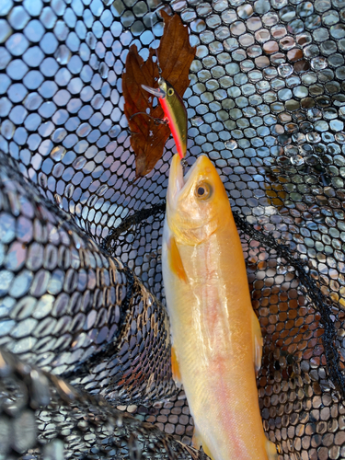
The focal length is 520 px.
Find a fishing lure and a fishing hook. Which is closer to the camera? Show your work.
Fishing lure: pixel (172, 112), depth ≈ 30.4 cm
Fishing hook: pixel (154, 119), depth ≈ 34.6 cm
Depths: 30.4 < 34.6
Closer: fishing lure
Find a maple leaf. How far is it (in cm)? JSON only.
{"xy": [144, 101], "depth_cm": 34.0}
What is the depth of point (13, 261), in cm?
24.0
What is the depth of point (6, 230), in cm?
23.7
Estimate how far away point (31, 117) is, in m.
0.29
